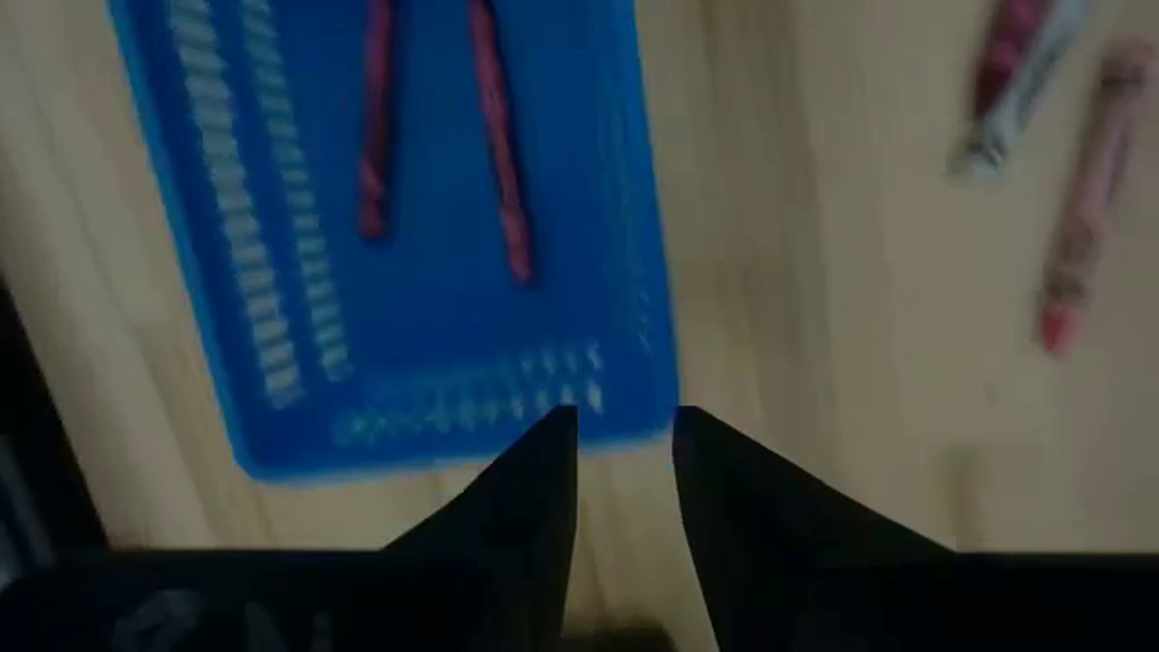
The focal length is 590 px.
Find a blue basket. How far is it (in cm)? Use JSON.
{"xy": [392, 359], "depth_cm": 19.4}
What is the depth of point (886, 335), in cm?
18.8
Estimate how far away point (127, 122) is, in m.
0.19
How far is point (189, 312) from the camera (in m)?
0.20
